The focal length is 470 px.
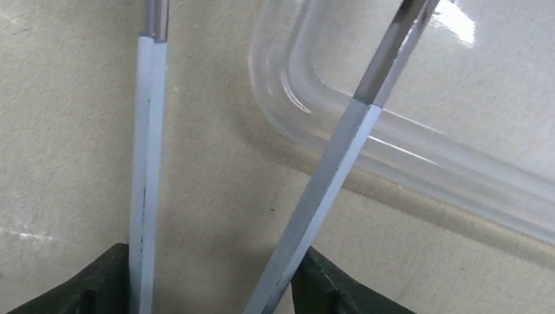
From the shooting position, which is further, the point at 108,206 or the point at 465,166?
the point at 465,166

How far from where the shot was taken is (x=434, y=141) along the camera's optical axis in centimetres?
16.3

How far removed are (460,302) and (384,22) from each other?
10.1cm

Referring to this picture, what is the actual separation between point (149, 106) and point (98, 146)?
0.066ft

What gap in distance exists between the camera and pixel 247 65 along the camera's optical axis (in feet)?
0.486

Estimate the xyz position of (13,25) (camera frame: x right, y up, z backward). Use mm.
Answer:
(-78, 39, -133)

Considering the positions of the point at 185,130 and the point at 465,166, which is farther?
the point at 465,166

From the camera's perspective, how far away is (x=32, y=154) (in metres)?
0.137

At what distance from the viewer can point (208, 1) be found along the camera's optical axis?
0.473 ft

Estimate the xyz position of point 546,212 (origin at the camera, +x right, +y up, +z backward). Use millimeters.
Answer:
(94, -20, -174)

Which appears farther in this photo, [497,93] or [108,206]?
[497,93]

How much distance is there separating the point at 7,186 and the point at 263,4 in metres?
0.097

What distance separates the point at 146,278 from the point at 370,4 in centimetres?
11.2

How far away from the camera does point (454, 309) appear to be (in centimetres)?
17.1

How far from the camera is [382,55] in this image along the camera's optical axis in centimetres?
15.7

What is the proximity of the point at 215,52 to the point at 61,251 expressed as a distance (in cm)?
8.0

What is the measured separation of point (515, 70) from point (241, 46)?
9.1cm

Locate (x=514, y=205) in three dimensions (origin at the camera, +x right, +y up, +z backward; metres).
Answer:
(0.081, -0.017, -0.172)

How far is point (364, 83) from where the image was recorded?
0.156 m

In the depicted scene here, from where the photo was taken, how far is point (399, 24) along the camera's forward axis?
0.516 feet

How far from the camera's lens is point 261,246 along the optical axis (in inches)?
6.09
